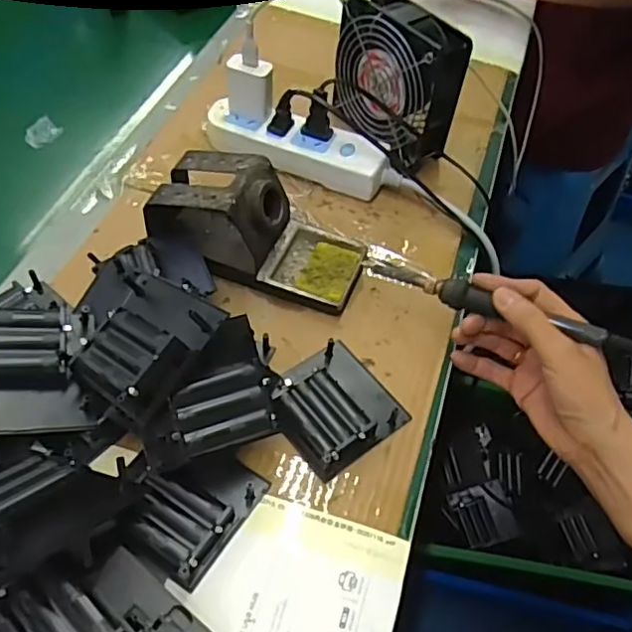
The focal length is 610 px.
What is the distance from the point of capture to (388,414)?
0.414 m

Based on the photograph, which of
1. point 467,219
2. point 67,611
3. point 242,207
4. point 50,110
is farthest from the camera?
point 50,110

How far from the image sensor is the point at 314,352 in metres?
0.445

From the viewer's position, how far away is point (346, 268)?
482 mm

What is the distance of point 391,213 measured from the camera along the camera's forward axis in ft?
1.783

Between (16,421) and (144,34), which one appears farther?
(144,34)

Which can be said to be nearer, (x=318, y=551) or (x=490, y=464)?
(x=318, y=551)

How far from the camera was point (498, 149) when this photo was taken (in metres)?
0.611

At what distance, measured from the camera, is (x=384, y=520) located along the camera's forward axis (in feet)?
1.235

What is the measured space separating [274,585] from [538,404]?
0.743 feet

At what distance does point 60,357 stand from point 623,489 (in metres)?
0.358

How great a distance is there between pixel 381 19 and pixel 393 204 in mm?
152

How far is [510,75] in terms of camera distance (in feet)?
2.283

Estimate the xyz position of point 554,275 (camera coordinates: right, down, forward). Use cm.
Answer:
(45.2, -7.6, 113.6)

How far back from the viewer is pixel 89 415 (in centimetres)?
38.7

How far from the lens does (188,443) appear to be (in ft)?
1.144

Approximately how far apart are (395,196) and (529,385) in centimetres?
21.6

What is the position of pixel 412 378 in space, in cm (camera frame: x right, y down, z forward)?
(7.1, 4.5, 44.1)

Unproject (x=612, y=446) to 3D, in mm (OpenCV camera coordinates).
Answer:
(190, 84, 379)

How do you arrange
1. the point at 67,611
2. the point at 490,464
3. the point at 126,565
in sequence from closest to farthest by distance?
the point at 67,611
the point at 126,565
the point at 490,464

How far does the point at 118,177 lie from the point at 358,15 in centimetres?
25.2

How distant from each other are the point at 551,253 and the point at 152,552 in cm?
96.9

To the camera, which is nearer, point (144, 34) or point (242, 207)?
point (242, 207)
